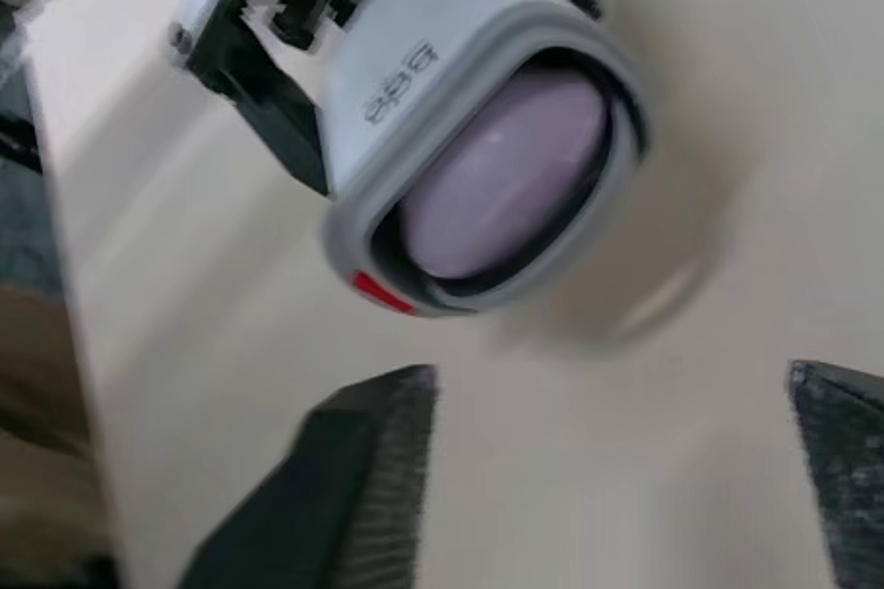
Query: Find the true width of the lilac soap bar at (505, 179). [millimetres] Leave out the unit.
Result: 23
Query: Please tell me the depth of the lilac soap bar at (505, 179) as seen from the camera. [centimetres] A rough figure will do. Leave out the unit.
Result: 13
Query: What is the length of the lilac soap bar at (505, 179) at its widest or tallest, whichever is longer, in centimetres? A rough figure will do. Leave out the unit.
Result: 5
